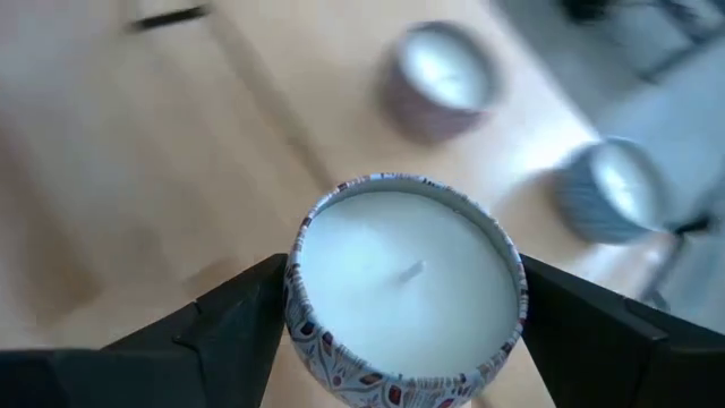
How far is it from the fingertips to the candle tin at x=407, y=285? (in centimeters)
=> About 1.7 centimeters
